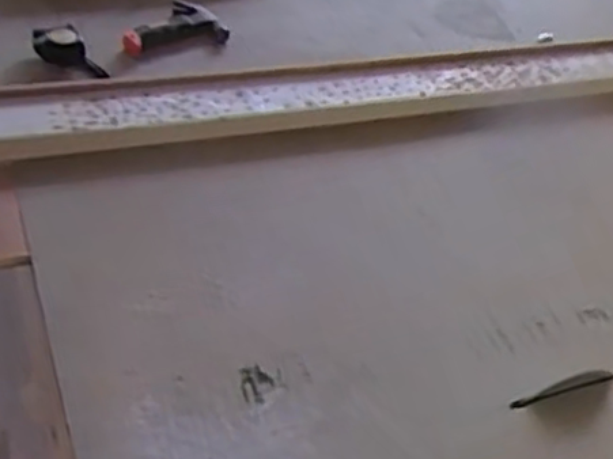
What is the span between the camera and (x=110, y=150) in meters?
1.115

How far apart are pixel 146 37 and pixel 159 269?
0.427 meters

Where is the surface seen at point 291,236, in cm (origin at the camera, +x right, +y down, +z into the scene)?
(-1.8, 0.9, 107.3)

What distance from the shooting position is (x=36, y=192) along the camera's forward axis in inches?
41.17

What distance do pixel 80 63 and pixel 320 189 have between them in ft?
1.225

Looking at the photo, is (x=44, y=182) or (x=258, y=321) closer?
(x=258, y=321)

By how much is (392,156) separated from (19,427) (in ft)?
2.803

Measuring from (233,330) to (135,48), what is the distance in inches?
19.73

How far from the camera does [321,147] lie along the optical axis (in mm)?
1205

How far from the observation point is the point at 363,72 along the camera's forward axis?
1.255m

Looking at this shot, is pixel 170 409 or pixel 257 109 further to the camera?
pixel 257 109

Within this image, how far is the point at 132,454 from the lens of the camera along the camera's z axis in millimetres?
834

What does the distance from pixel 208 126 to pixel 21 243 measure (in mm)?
296

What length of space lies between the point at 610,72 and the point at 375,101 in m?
0.422

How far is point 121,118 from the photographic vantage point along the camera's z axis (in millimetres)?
1139

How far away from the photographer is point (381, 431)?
2.932 ft

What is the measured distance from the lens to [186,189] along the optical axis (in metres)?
1.087

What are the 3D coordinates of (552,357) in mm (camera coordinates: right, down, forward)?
(277, 145, 976)

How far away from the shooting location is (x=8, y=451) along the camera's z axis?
5.219ft

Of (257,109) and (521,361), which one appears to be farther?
(257,109)

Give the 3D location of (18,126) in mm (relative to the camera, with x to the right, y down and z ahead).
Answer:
(-350, -126, 1095)

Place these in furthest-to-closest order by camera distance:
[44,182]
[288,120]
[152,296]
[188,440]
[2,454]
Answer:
[2,454] → [288,120] → [44,182] → [152,296] → [188,440]

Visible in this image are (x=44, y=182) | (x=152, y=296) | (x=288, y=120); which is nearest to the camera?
(x=152, y=296)
